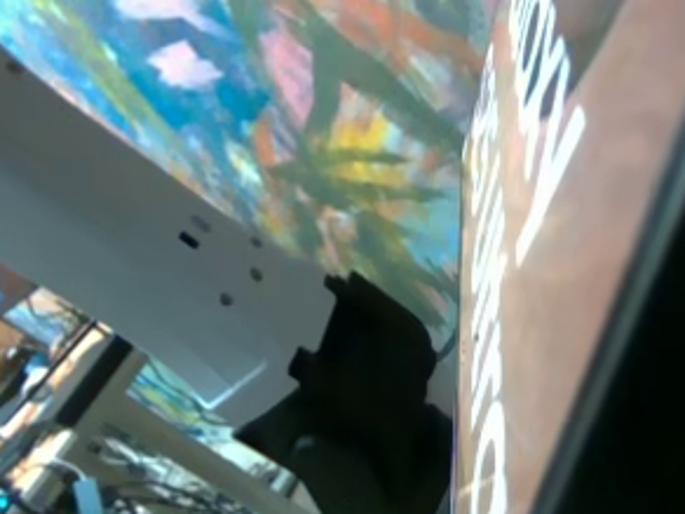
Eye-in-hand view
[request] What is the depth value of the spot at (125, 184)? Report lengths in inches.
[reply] 12.5in
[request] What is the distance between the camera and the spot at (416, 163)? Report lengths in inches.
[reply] 46.6in
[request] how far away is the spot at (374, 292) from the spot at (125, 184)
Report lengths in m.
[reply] 0.116m
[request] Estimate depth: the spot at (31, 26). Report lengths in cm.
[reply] 146.1cm
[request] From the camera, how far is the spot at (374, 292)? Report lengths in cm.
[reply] 36.1cm
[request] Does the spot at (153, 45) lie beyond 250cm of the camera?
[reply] no
